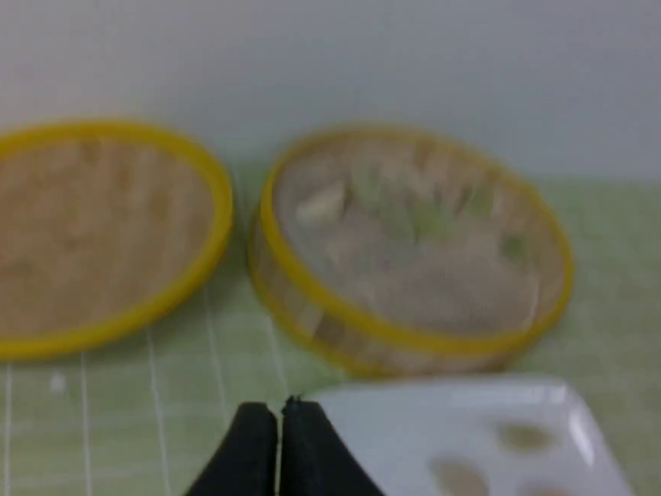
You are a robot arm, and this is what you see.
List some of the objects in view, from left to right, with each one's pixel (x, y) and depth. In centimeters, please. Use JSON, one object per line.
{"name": "round yellow-rimmed basket", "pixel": [352, 334], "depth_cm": 48.6}
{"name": "round yellow-rimmed lid", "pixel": [354, 317], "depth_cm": 47.2}

